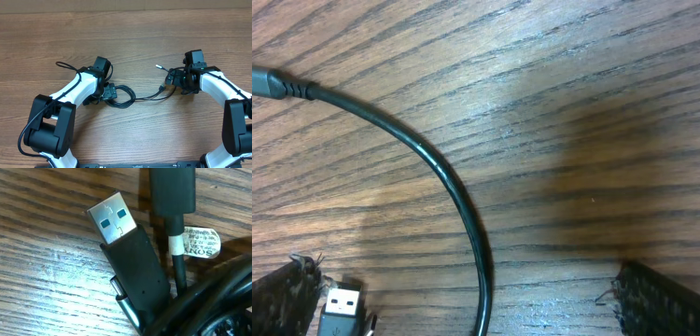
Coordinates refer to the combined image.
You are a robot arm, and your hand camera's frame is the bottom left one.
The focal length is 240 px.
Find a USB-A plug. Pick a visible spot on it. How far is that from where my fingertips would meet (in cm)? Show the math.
Where the fingertips would meet: pixel (98, 311), depth ≈ 9.5 cm
USB-A plug: pixel (117, 226), depth ≈ 7.6 cm
Ahead = object depth − fingertip depth = 7.6 − 9.5 = -1.9 cm
Right of the fingertips ≈ 0.6 cm
Down from the fingertips ≈ -3.4 cm
Distance = √(ahead² + right² + down²) = √((-1.9)² + 0.6² + (-3.4)²) = 3.9 cm
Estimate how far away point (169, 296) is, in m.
0.083
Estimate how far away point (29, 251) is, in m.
0.086
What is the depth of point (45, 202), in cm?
7.8
